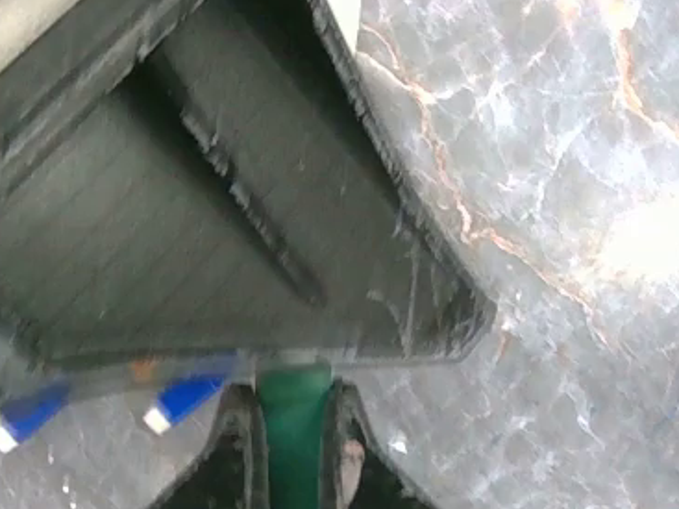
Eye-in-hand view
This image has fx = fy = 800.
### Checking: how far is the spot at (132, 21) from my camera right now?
I'd estimate 0.087 metres.

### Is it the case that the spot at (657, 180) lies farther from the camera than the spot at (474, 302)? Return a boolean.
true

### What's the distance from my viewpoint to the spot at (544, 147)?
0.267 metres from the camera.

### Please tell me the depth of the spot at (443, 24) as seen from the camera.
Looks like 0.265 metres.

